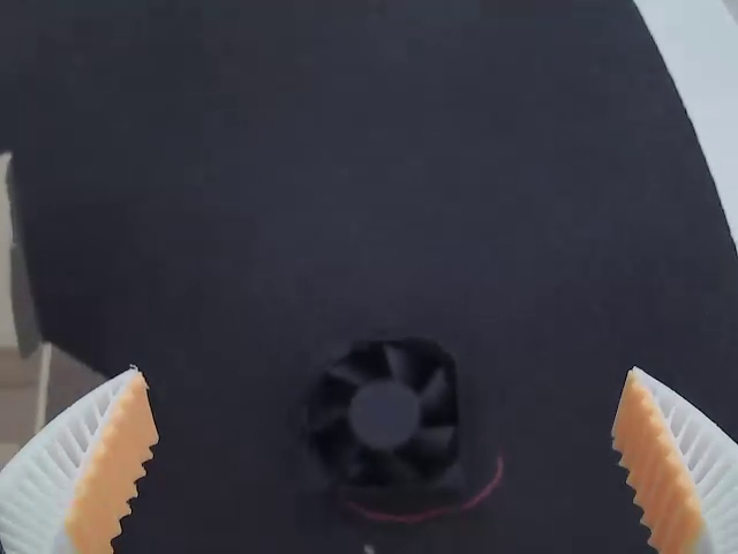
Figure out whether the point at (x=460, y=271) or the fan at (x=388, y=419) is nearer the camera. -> the fan at (x=388, y=419)
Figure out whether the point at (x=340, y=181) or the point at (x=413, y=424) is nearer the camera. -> the point at (x=413, y=424)
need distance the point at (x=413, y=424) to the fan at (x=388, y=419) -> 1.5 centimeters
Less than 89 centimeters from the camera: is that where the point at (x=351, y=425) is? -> yes
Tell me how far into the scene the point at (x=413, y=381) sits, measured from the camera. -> 38.0 centimeters
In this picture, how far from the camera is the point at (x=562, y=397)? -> 38.7 centimeters
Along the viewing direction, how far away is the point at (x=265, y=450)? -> 40.2 centimeters
